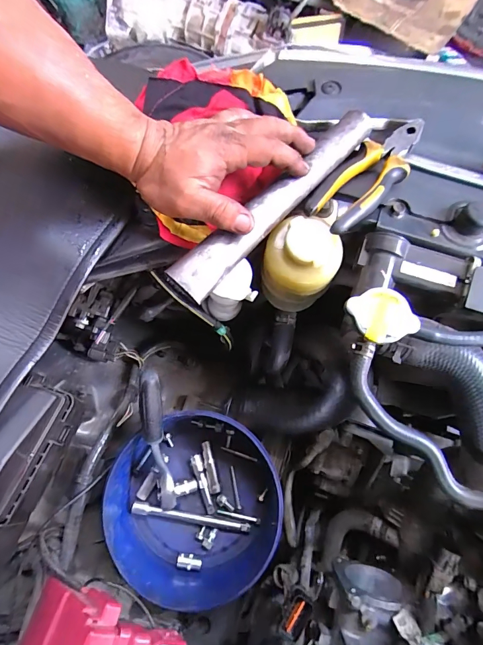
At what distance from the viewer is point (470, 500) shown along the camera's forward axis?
1.023ft

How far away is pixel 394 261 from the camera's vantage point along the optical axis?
338 mm

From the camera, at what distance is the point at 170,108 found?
1.139 feet

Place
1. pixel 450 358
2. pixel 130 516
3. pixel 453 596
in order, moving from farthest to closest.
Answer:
pixel 130 516 → pixel 453 596 → pixel 450 358

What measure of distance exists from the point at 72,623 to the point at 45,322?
0.244 meters

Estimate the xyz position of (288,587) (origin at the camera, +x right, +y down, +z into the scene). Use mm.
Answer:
(54, 304, 424)

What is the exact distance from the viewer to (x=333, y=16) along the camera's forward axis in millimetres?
1419

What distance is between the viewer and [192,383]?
53.2cm

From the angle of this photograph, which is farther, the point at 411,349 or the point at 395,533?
the point at 395,533

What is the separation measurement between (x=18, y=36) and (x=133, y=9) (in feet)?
5.073

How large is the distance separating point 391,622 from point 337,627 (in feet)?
0.191

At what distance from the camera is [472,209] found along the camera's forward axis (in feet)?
1.142

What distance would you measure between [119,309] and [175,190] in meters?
0.206

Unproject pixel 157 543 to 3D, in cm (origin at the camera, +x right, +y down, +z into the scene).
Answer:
(-10.5, 27.8, 46.4)

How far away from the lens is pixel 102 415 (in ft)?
1.539

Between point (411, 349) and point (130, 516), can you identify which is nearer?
point (411, 349)

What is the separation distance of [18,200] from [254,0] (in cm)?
160.5

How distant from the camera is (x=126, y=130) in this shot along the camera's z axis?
0.282 metres

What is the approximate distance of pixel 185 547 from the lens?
462mm

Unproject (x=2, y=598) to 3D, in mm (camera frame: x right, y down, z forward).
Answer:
(-260, 299, 399)

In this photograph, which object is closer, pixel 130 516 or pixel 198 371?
pixel 130 516

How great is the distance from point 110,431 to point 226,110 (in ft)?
1.191

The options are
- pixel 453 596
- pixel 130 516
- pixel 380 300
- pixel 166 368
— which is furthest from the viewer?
pixel 166 368
